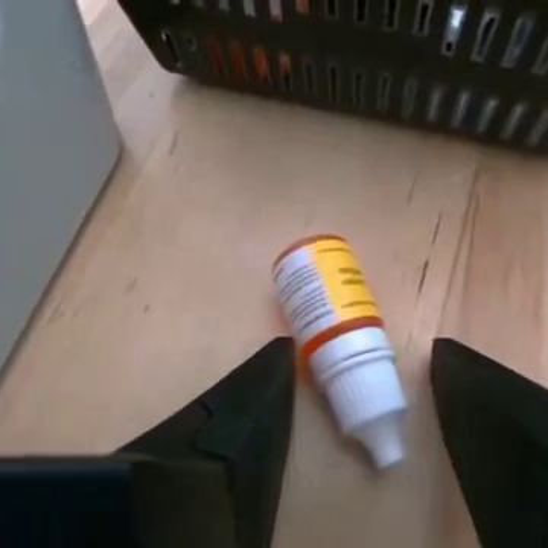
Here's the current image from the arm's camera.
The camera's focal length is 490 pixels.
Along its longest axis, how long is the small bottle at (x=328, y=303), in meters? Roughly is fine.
0.05 m
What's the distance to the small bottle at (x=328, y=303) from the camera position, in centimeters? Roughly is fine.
10 cm
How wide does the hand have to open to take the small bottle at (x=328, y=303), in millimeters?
17 mm
